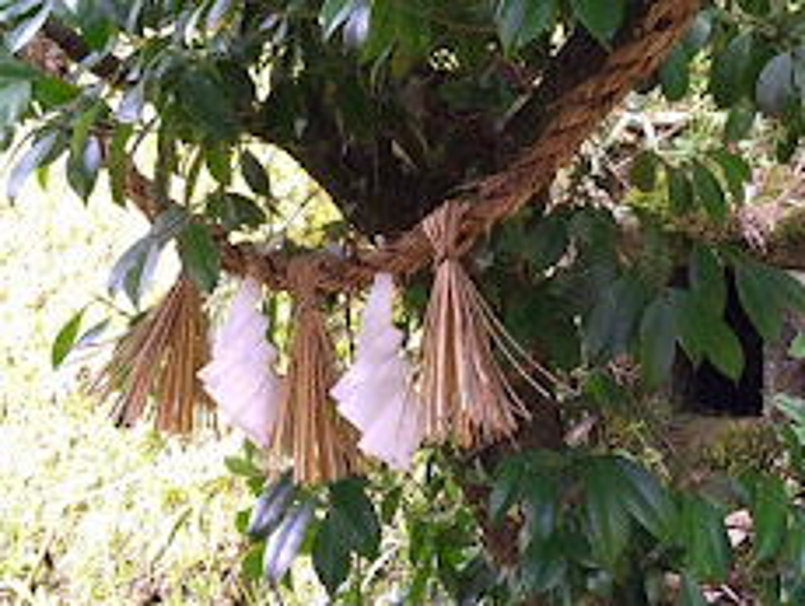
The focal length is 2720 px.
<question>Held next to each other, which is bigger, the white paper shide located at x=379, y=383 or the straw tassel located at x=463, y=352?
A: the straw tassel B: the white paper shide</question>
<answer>A</answer>
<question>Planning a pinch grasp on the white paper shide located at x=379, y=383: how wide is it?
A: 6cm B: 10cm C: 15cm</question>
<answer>B</answer>
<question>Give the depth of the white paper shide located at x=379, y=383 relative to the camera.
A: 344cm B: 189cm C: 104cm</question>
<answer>A</answer>
